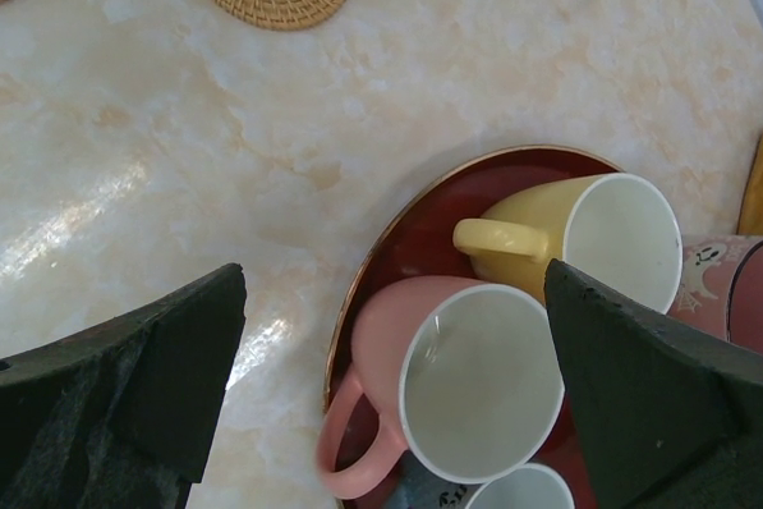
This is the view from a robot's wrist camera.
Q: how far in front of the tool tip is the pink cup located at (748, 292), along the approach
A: Roughly 7.1 centimeters ahead of the tips.
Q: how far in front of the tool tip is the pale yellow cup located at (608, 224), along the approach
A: Roughly 9.0 centimeters ahead of the tips.
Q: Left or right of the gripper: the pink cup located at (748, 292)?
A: Right, judging by the image.
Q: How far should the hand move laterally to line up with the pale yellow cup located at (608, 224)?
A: About 11.5 centimeters to the right.
